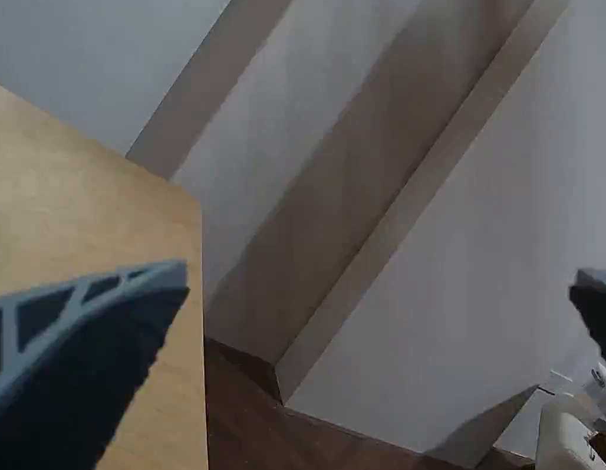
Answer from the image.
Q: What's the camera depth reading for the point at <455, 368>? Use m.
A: 1.95
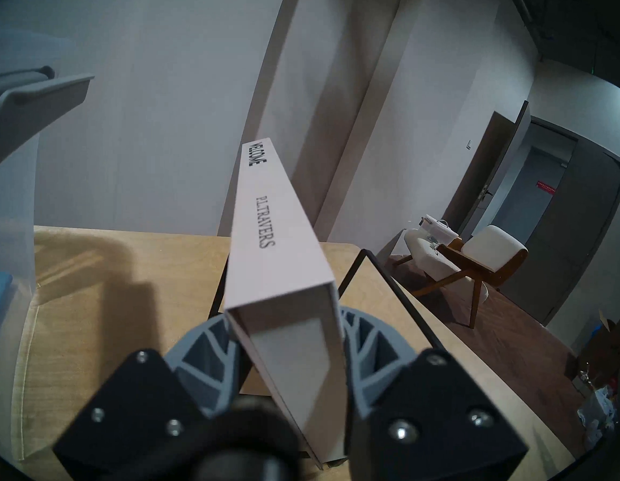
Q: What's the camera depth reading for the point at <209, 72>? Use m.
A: 0.95
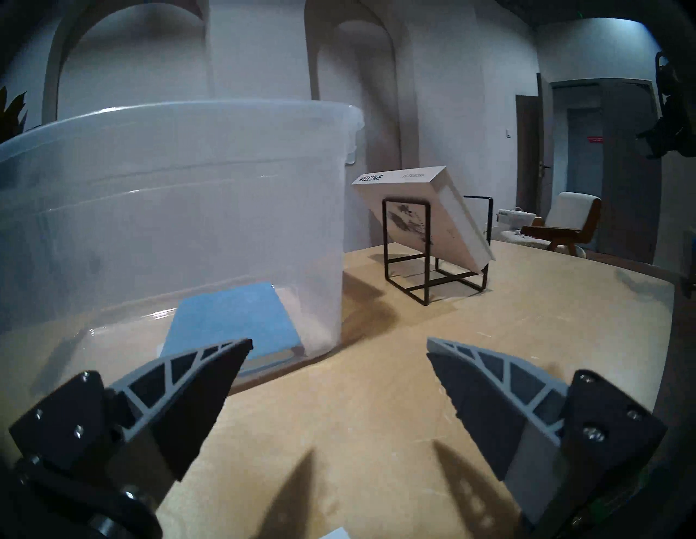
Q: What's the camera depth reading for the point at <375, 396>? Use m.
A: 0.22
